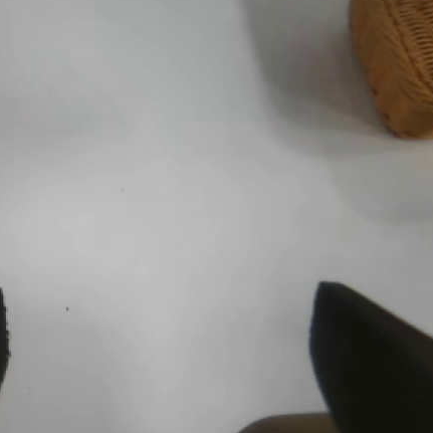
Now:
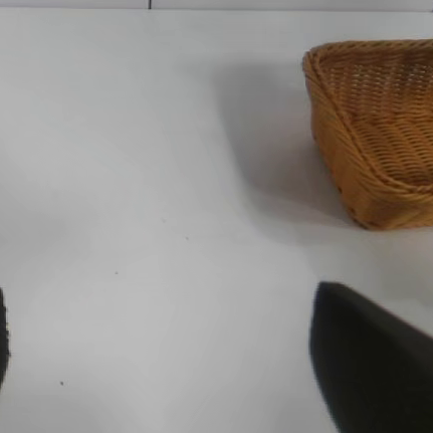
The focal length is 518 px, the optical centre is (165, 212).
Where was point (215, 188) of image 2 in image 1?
[232, 88]
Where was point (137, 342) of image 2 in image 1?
[144, 265]
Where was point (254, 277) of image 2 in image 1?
[272, 194]
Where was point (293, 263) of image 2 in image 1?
[316, 178]
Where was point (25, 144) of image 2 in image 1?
[15, 32]
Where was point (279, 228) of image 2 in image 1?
[303, 137]
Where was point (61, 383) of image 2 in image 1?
[66, 308]
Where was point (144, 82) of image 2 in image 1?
out of view
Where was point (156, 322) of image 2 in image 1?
[165, 244]
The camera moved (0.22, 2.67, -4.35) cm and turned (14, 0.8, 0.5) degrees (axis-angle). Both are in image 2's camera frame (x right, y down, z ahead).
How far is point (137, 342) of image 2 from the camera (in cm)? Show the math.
In image 1: (144, 265)
Lens distortion: small
With the camera's turn undone = (144, 265) rotated by (-14, -0.8, -0.5) degrees = (136, 399)
Shift in y = 399 - 342 = 57 px
Pixels from centre = 399 - 212 = 187 px
Depth = (focal length * move down - pixels from centre * move ahead) / shift = (518 * 2.67 - 187 * (-4.35)) / 57 = (1383.06 - (-813.45)) / 57 = 2196.51 / 57 = 38.5 cm
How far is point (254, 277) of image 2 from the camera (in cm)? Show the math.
In image 1: (272, 194)
Lens distortion: small
With the camera's turn undone = (272, 194) rotated by (-14, -0.8, -0.5) degrees = (267, 321)
Shift in y = 321 - 277 = 44 px
Pixels from centre = 321 - 212 = 109 px
Depth = (focal length * move down - pixels from centre * move ahead) / shift = (518 * 2.67 - 109 * (-4.35)) / 44 = (1383.06 - (-474.15)) / 44 = 1857.21 / 44 = 42.2 cm
